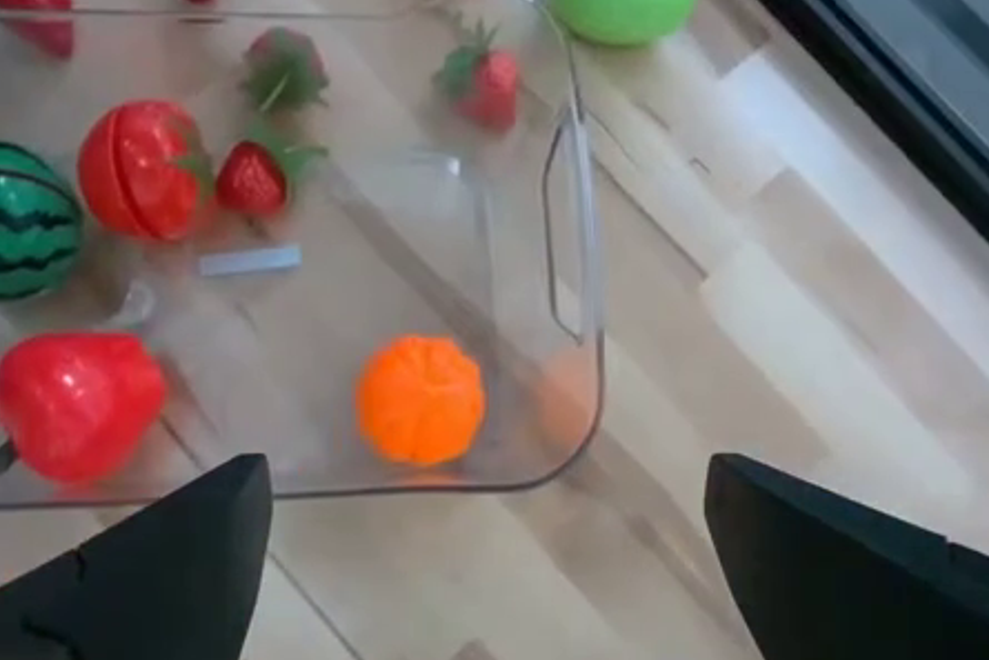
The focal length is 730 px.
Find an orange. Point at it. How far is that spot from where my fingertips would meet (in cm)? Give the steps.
Where the fingertips would meet: at (512, 488), depth ≈ 10.9 cm
Orange: at (418, 398), depth ≈ 27.8 cm
Forward = object depth − fingertip depth = 27.8 − 10.9 = 16.9 cm
Right of the fingertips ≈ -1.9 cm
Down from the fingertips ≈ -0.5 cm
Straight-line distance = √(forward² + right² + down²) = √(16.9² + (-1.9)² + (-0.5)²) = 17.0 cm
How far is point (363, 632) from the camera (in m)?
0.30
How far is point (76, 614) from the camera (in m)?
0.06
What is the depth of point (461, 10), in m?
0.35
